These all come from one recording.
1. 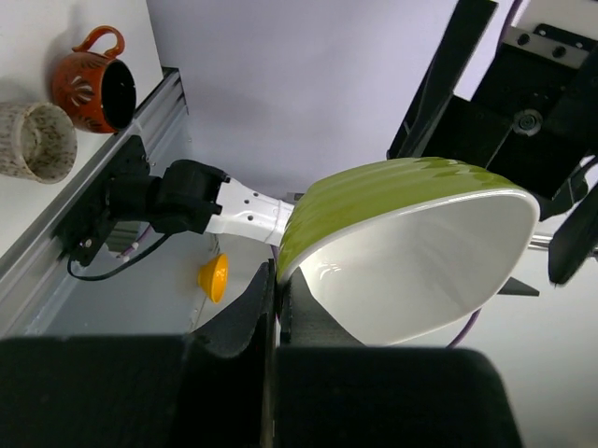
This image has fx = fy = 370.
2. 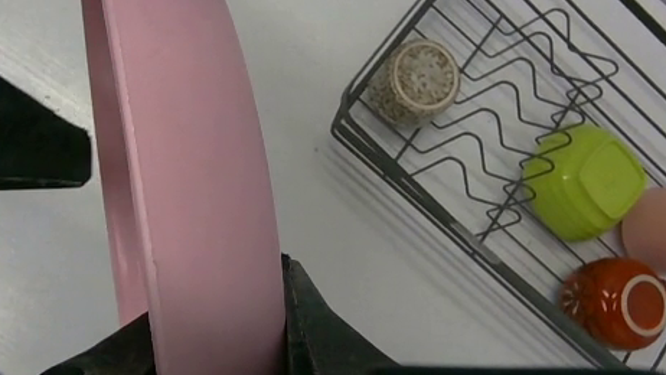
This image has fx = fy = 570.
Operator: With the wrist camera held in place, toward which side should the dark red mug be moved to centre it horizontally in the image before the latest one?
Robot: right
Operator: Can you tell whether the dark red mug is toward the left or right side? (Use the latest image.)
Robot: right
